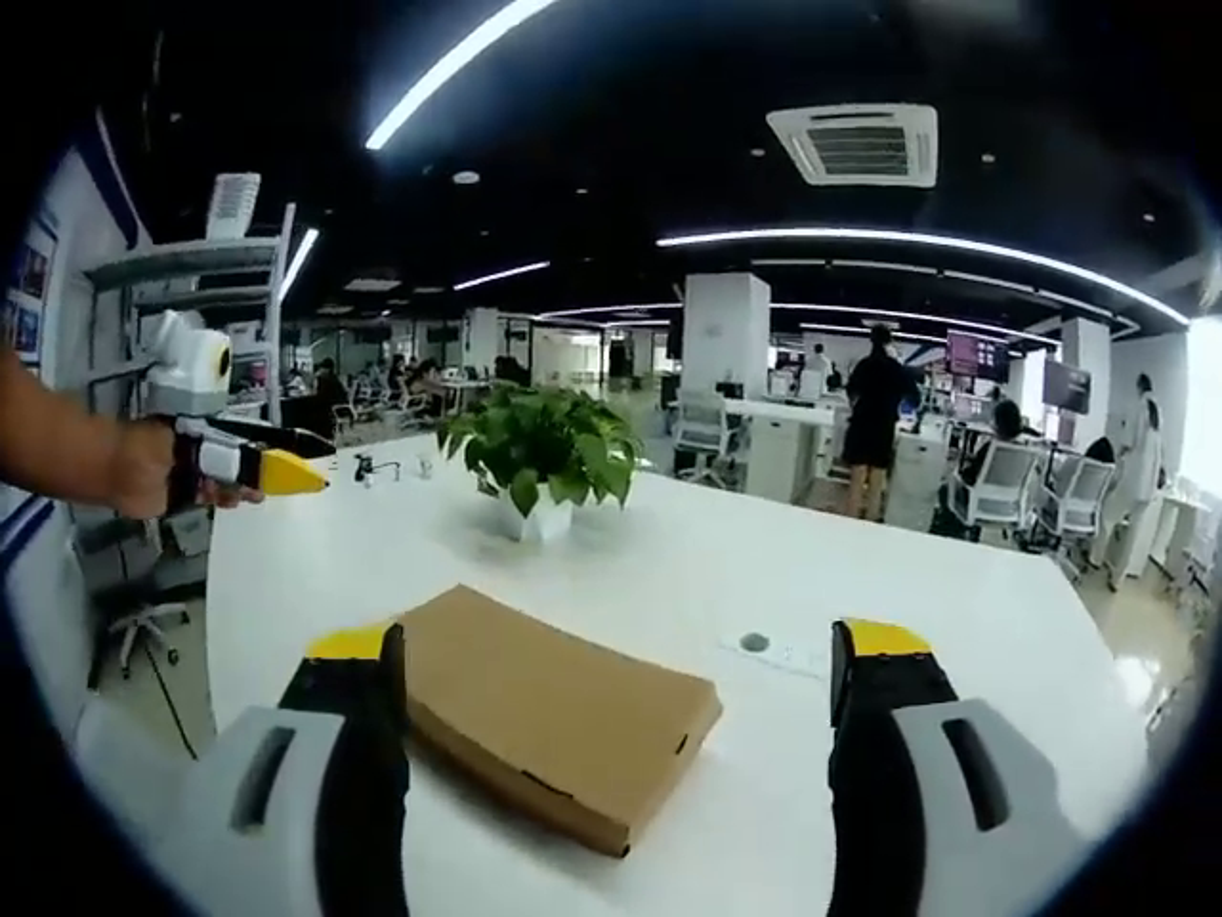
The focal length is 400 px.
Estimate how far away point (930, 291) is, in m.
4.160
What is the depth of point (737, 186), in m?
2.691
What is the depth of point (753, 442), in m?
3.131
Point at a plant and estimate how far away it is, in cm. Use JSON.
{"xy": [541, 447], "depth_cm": 66.0}
